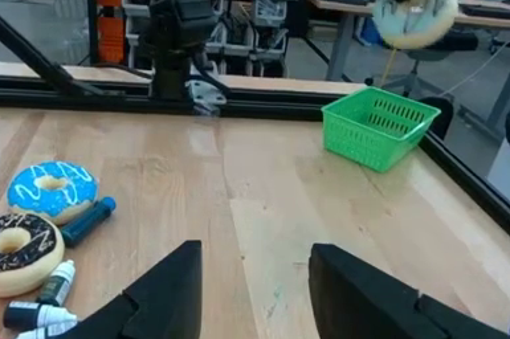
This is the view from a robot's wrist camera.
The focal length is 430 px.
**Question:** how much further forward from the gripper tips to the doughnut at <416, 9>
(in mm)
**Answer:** 392 mm.

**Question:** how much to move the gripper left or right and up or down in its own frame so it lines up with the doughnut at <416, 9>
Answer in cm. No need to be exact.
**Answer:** The gripper should go 21 cm right and 7 cm up.

